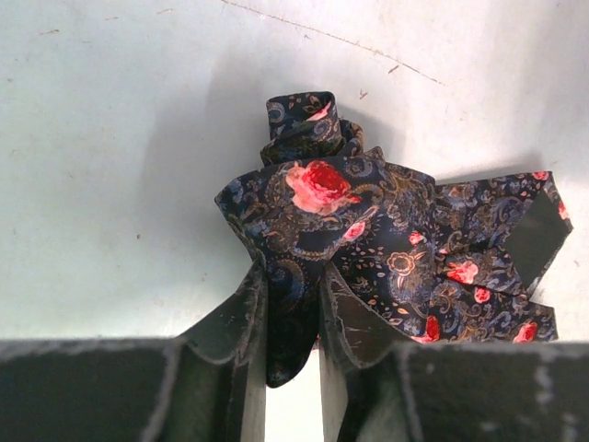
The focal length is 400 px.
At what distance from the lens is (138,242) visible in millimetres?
139

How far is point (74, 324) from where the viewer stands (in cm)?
13.5

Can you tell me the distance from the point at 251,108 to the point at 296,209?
52mm

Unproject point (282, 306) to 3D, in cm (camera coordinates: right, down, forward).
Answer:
(-0.4, 2.6, 11.9)

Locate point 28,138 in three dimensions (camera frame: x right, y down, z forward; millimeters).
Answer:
(-80, -25, 120)

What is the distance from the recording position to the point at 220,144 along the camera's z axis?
0.477ft

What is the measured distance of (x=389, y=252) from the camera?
141mm

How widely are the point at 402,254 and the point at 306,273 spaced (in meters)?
0.043

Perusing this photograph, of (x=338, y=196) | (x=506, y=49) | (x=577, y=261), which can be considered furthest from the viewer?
(x=577, y=261)

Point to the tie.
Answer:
(370, 231)

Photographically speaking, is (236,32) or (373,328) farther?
(236,32)

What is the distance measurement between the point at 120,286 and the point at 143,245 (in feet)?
0.054

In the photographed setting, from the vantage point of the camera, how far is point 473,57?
0.621 feet

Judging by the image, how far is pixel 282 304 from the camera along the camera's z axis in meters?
0.119

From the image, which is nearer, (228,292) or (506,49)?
(228,292)

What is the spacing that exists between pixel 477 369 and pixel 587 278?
0.987 feet

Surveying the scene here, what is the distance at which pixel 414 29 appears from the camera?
0.172 metres

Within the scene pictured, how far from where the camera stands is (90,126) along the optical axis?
127 mm
